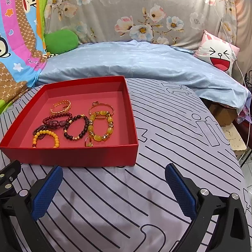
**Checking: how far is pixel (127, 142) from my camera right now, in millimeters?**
214

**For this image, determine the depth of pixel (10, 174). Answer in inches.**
3.3

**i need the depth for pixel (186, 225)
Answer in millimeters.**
112

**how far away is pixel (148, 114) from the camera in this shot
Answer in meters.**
0.276

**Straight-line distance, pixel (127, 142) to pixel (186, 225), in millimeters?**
163

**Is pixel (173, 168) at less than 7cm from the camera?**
no

